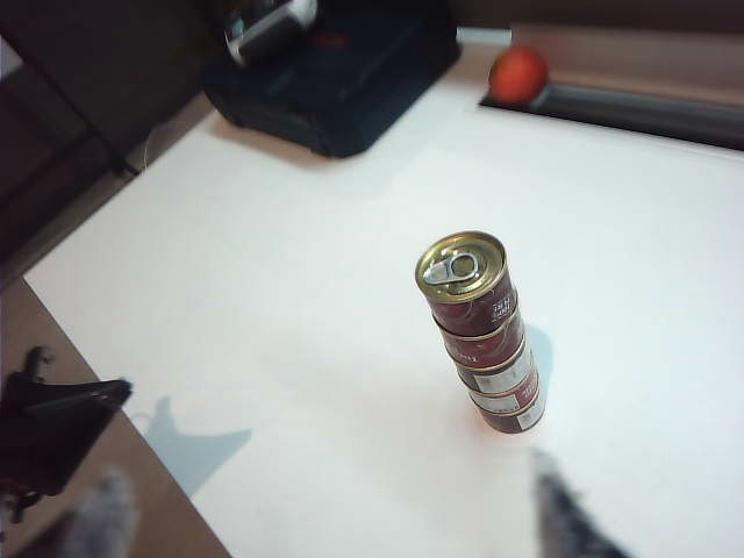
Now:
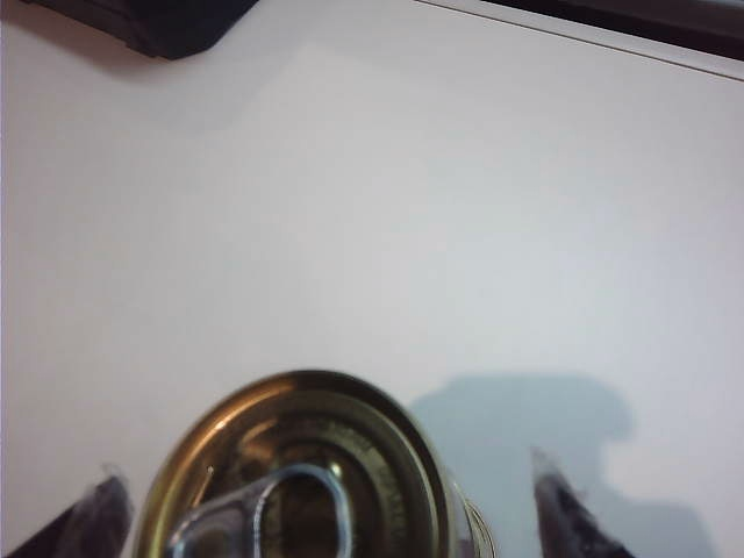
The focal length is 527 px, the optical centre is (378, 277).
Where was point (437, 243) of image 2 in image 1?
[509, 250]
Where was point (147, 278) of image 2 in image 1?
[334, 278]
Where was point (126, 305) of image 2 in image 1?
[323, 293]
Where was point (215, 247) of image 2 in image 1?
[375, 260]
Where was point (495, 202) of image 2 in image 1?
[544, 227]
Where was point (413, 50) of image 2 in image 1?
[494, 146]
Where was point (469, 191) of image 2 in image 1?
[528, 222]
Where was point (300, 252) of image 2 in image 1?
hidden
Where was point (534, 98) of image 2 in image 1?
[568, 170]
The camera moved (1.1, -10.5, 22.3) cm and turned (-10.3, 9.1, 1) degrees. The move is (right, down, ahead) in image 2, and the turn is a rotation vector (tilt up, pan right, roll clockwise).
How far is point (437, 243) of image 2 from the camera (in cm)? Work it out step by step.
Match in image 1: (509, 250)
Lens distortion: small
Without the rotation = (509, 250) rotated by (10.3, -9.1, -1) degrees = (423, 153)
Disparity in y = 153 − 243 = -90 px
Pixels from centre = 153 − 277 = -124 px
Depth = (focal length × move down − pixels from centre × move ahead) / disparity = (527 × (-10.5) − (-124) × 22.3) / (-90) = (-5533.5 − (-2765.2)) / (-90) = -2768.3 / (-90) = 30.8 cm
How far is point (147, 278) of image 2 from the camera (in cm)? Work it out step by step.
Match in image 1: (334, 278)
Lens distortion: small
Without the rotation = (334, 278) rotated by (10.3, -9.1, -1) degrees = (245, 182)
Disparity in x = 245 − 147 = 98 px
Pixels from centre = 245 − 378 = -133 px
Depth = (focal length × move right − pixels from centre × move ahead) / disparity = (527 × 1.1 − (-133) × 22.3) / 98 = (579.7 − (-2965.9)) / 98 = 3545.6 / 98 = 36.2 cm
